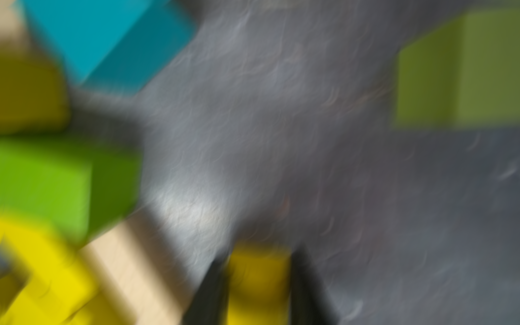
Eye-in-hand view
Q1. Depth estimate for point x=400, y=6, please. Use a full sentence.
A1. From the viewpoint of this photo, point x=400, y=6 is 0.082 meters away.

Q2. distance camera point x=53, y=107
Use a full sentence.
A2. Point x=53, y=107 appears at a camera distance of 0.091 meters.

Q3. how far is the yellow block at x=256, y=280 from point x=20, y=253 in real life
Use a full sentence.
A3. Between point x=20, y=253 and the yellow block at x=256, y=280, the distance is 0.125 meters.

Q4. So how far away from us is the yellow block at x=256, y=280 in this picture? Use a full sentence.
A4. From the lens, the yellow block at x=256, y=280 is about 0.082 meters away.

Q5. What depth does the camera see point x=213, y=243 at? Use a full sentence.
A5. As far as I can tell, point x=213, y=243 is 0.107 meters from the camera.

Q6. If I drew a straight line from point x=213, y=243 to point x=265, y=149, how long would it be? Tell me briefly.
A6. Straight-line distance, point x=213, y=243 to point x=265, y=149: 0.057 meters.

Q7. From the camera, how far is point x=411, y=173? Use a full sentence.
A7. The distance between the lens and point x=411, y=173 is 0.094 meters.

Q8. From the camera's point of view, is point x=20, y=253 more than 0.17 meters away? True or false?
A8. False.

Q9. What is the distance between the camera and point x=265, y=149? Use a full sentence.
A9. The camera is separated from point x=265, y=149 by 0.096 meters.

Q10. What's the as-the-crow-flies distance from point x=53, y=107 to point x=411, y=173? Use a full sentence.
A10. From point x=53, y=107 to point x=411, y=173 it is 0.174 meters.

